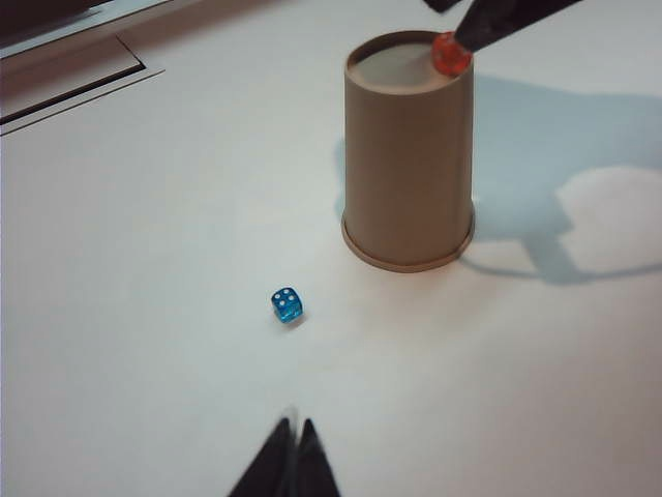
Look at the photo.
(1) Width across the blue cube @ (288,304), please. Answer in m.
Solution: 0.013 meters.
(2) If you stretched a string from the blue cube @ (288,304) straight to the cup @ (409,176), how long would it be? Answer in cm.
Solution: 8.1 centimeters.
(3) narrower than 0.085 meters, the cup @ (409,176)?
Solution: Yes.
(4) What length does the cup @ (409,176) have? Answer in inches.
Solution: 4.4 inches.
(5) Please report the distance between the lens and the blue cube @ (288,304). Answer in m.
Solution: 0.219 meters.
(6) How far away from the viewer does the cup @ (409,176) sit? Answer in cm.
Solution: 20.3 centimeters.
